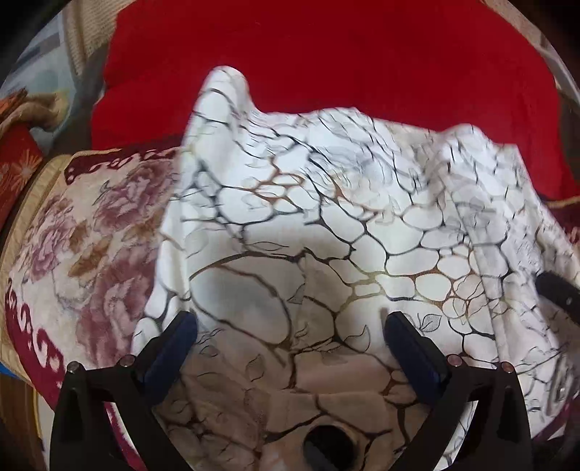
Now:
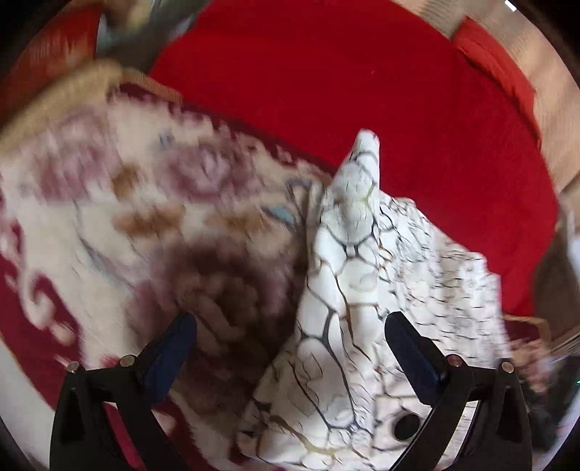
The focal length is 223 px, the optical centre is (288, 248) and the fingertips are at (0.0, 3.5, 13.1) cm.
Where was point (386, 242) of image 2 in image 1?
[288, 164]
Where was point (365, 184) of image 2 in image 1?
[194, 128]
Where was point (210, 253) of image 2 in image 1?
[123, 262]
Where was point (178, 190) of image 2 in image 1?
[108, 225]
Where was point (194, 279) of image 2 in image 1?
[114, 289]
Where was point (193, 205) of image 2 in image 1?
[117, 230]
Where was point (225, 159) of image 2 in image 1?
[146, 177]
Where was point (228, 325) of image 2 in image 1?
[129, 321]
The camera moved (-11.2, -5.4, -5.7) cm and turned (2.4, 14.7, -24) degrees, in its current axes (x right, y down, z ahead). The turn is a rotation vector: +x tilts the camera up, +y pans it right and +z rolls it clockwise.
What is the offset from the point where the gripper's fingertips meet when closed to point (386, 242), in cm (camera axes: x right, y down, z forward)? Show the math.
Same point in image 1: (288, 164)
Lens distortion: small
With the camera's turn undone = (288, 164) rotated by (-2.4, -14.7, 24) degrees = (265, 169)
Parallax in x = 265 - 386 = -121 px
Pixels from centre = 265 - 288 = -23 px
Depth = (focal length * move right - pixels from centre * move ahead) / parallax = (223 * (-11.2) - (-23) * (-5.7)) / (-121) = (-2497.6 - 131.1) / (-121) = -2628.7 / (-121) = 21.7 cm
Right of the camera: about 10.3 cm
Down from the camera: about -0.7 cm
From the fingertips = (right, down, depth) - fingertips = (10.3, -0.7, 21.7) - (0.0, 3.5, 13.1) = (10.3, -4.2, 8.6) cm
Between the fingers? no
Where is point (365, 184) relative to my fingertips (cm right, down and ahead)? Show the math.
Same point in image 1: (194, 128)
Lens distortion: large, but it has little effect on this depth
With the camera's turn undone = (194, 128) rotated by (-2.4, -14.7, 24) degrees = (188, 84)
Parallax in x = 188 - 365 = -177 px
Pixels from centre = 188 - 288 = -100 px
Depth = (focal length * move right - pixels from centre * move ahead) / parallax = (223 * (-11.2) - (-100) * (-5.7)) / (-177) = (-2497.6 - 570) / (-177) = -3067.6 / (-177) = 17.3 cm
Right of the camera: about 6.4 cm
Down from the camera: about -5.4 cm
From the fingertips = (right, down, depth) - fingertips = (6.4, -5.4, 17.3) - (0.0, 3.5, 13.1) = (6.4, -8.9, 4.2) cm
Between the fingers? no
